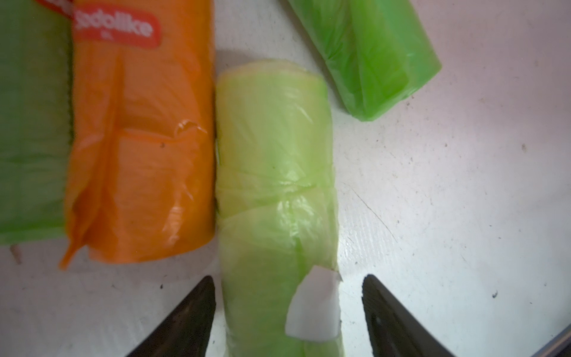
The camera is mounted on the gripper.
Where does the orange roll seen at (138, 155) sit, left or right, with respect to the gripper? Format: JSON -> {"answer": "left"}
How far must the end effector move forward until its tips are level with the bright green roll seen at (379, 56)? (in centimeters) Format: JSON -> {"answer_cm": 3.4}
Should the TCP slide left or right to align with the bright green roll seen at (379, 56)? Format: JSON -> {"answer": "right"}
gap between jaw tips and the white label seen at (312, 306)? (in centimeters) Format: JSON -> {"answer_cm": 2.6}
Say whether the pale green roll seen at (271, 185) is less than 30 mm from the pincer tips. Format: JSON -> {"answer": false}
